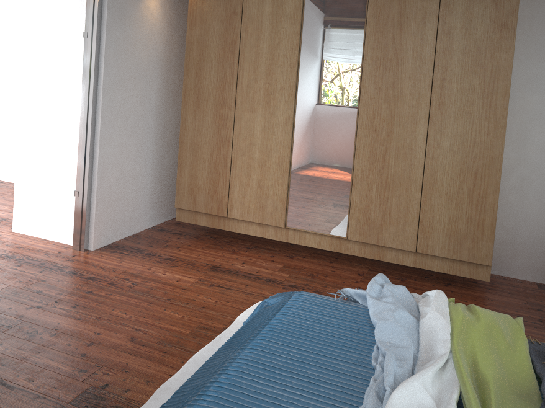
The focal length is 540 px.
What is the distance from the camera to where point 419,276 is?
3795mm

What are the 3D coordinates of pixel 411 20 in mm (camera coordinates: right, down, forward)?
(869, -1139, 3266)

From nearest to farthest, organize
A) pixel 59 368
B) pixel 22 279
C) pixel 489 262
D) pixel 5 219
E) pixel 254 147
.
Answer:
pixel 59 368, pixel 22 279, pixel 489 262, pixel 254 147, pixel 5 219

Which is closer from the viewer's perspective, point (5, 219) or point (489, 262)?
point (489, 262)

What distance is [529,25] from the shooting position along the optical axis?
3570 millimetres

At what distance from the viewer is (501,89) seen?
3.17 metres

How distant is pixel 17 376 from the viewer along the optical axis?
2250 millimetres

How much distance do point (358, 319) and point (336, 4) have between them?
81.9 inches

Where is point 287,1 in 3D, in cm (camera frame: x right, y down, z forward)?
(11, -136, 351)

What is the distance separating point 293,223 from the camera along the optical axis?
382 centimetres

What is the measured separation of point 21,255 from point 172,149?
145cm

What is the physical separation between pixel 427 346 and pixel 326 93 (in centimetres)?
194

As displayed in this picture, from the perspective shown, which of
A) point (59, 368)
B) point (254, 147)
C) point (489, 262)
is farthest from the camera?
point (254, 147)

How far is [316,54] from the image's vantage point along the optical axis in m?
3.53

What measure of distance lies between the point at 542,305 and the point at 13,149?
478cm

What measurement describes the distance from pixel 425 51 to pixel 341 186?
1025mm

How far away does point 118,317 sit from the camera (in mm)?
2815

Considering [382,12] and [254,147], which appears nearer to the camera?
[382,12]

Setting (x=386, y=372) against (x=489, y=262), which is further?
(x=489, y=262)

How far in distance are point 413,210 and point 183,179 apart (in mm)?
1657

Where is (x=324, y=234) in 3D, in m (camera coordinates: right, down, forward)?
(0.35, 0.20, 3.75)

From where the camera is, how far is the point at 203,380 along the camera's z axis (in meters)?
1.86

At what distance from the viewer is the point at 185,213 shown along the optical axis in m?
4.13
